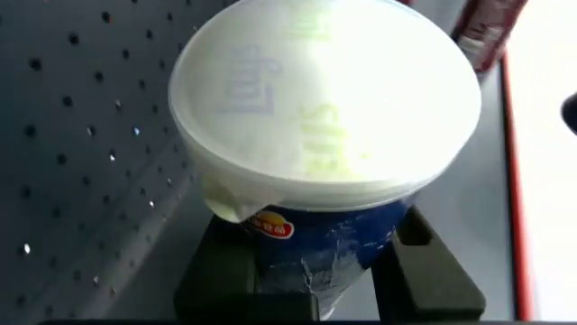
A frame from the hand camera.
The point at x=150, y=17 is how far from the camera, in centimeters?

22.6 centimeters.

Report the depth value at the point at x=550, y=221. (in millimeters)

256 millimeters.

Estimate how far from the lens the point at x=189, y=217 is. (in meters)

0.276 meters.

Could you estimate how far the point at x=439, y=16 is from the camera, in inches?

18.3 inches.

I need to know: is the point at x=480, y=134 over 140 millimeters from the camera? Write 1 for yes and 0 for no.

1

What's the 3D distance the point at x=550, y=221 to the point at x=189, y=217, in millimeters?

316 millimeters.

